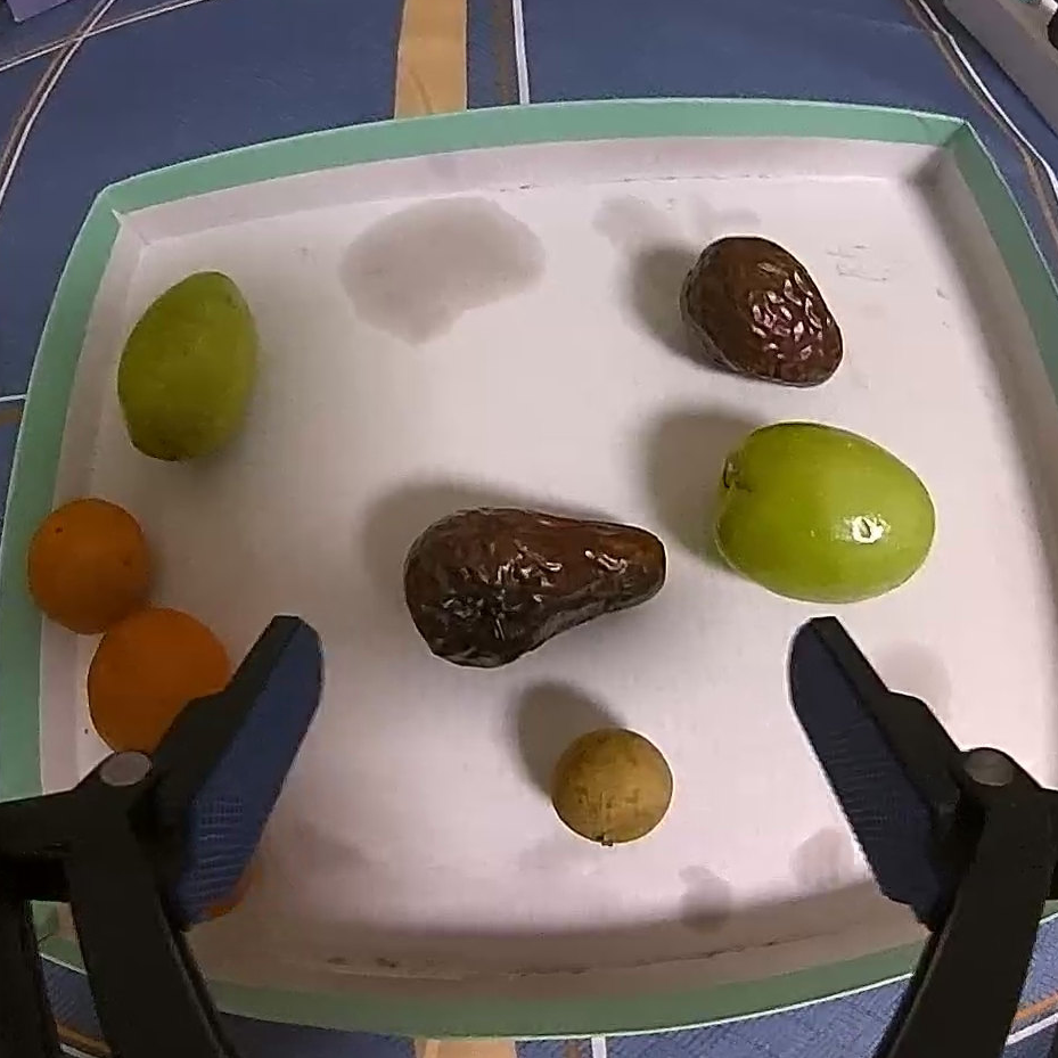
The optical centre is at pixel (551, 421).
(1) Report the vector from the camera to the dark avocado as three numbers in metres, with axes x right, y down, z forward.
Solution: (-0.004, 0.030, 0.139)
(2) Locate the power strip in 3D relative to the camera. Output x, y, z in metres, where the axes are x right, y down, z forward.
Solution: (0.222, -0.170, 0.216)
